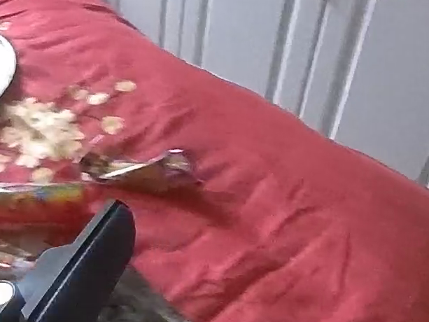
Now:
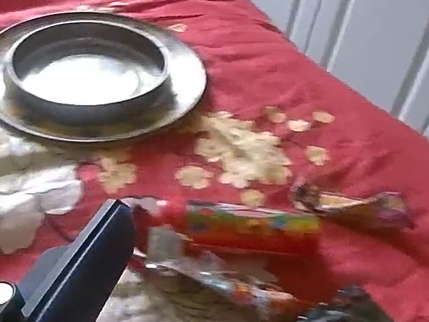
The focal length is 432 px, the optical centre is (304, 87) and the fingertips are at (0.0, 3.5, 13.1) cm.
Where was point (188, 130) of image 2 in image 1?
out of view
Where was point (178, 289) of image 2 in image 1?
out of view
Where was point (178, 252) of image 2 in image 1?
out of view
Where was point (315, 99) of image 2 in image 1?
[121, 70]
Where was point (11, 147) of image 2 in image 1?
out of view
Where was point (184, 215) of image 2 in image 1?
out of view
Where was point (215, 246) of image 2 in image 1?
out of view
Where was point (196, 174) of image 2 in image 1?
out of view
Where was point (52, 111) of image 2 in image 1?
out of view
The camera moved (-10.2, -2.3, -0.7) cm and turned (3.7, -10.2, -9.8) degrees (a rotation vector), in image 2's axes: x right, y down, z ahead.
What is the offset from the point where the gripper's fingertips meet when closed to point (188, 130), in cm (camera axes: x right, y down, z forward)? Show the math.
Same point in image 1: out of view, so can't triangulate
Estimated depth: about 30.7 cm
Right of the camera: about -8.5 cm
Down from the camera: about 3.1 cm
From the fingertips = (right, down, depth) - fingertips = (-8.5, 3.1, 30.7) - (0.0, 3.5, 13.1) = (-8.5, -0.4, 17.6) cm
If I closed now, would that point be between the fingertips? no
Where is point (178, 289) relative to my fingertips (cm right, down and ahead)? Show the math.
Same point in image 1: out of view, so can't triangulate
Estimated depth: about 19.7 cm
Right of the camera: about -6.4 cm
Down from the camera: about 10.3 cm
From the fingertips = (right, down, depth) - fingertips = (-6.4, 10.3, 19.7) - (0.0, 3.5, 13.1) = (-6.4, 6.8, 6.6) cm
If I closed now, would that point be between the fingertips? no
